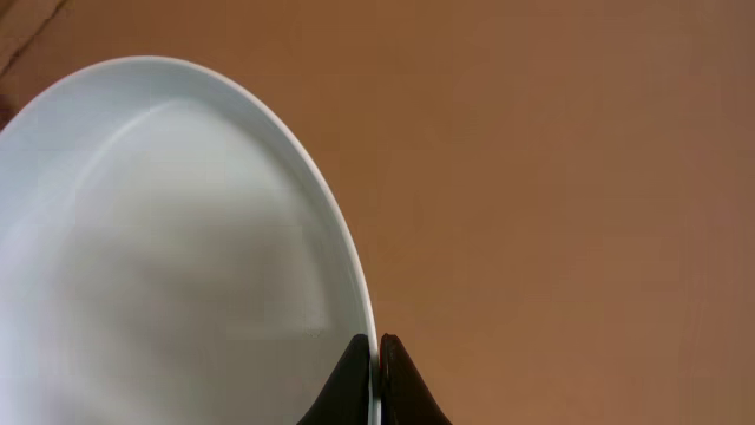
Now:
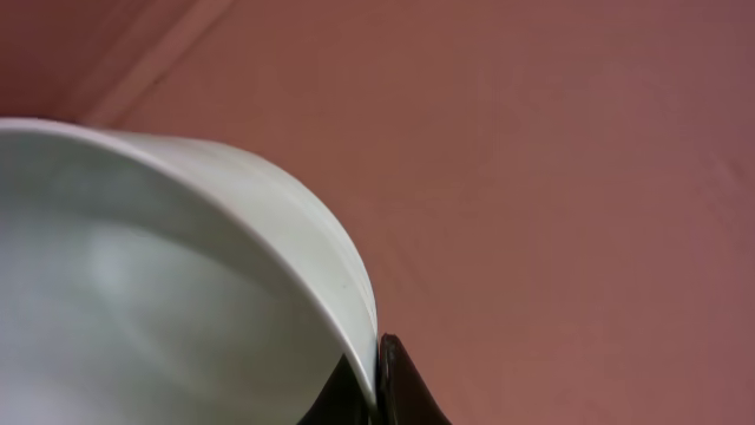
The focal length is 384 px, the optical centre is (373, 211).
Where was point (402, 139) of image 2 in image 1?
[369, 94]
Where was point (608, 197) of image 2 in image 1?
[614, 172]
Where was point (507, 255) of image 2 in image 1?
[491, 237]
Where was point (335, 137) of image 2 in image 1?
[287, 89]
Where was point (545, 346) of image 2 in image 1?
[528, 341]
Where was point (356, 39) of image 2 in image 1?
out of view
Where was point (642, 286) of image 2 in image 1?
[644, 277]
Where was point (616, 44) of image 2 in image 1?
out of view
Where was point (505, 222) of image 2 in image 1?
[490, 198]
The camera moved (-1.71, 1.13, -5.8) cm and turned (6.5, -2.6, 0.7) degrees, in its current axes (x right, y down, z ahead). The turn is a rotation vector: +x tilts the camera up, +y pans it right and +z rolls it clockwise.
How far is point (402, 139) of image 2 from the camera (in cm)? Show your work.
Match in image 1: (369, 94)
Lens distortion: small
Corrected for the turn = (369, 94) rotated by (-6.5, 2.6, -0.7) degrees = (385, 140)
Disparity in x = 385 - 402 = -17 px
Pixels from centre = 385 - 373 = 12 px
Depth = (focal length · move right - pixels from centre · move ahead) / disparity = (384 · (-1.71) - 12 · (-5.8)) / (-17) = (-656.64 - (-69.6)) / (-17) = -587.04 / (-17) = 34.5 cm
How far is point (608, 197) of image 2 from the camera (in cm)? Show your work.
Match in image 1: (614, 172)
Lens distortion: small
Corrected for the turn = (614, 172) rotated by (-6.5, 2.6, -0.7) degrees = (637, 212)
Disparity in x = 637 - 608 = 29 px
Pixels from centre = 637 - 373 = 264 px
Depth = (focal length · move right - pixels from centre · move ahead) / disparity = (384 · (-1.71) - 264 · (-5.8)) / 29 = (-656.64 - (-1531.2)) / 29 = 874.56 / 29 = 30.2 cm
